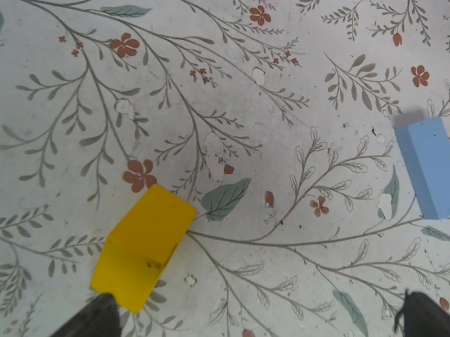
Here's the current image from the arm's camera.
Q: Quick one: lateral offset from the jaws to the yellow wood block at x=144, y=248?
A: left 5.5 centimetres
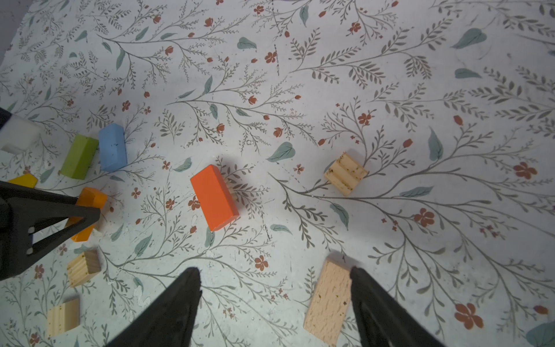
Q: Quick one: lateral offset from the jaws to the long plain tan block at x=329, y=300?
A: right 4.9 centimetres
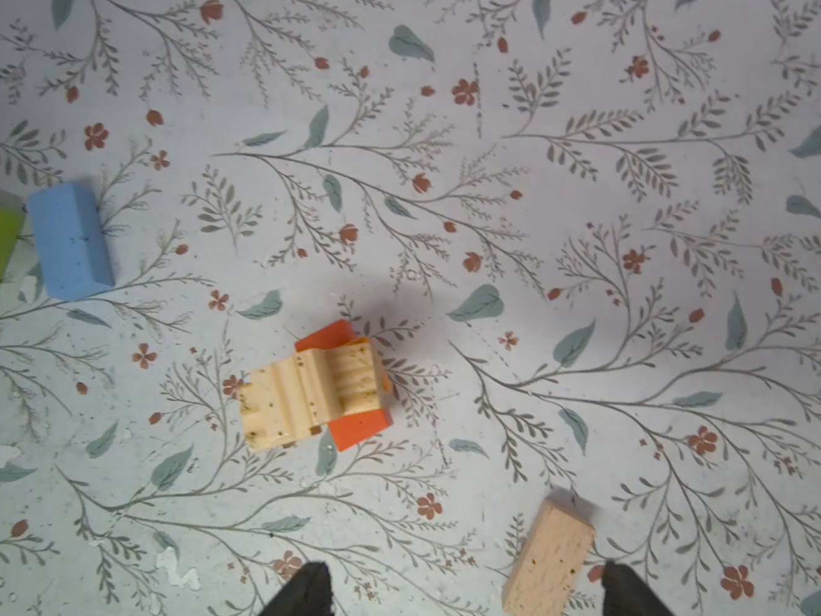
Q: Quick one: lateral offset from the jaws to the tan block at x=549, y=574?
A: right 4.7 centimetres
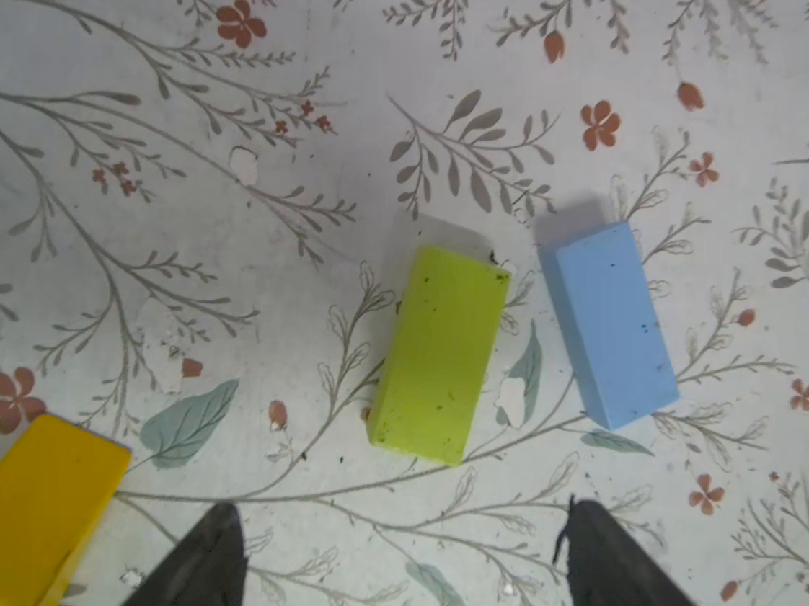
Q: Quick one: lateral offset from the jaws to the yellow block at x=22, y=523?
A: left 10.0 centimetres
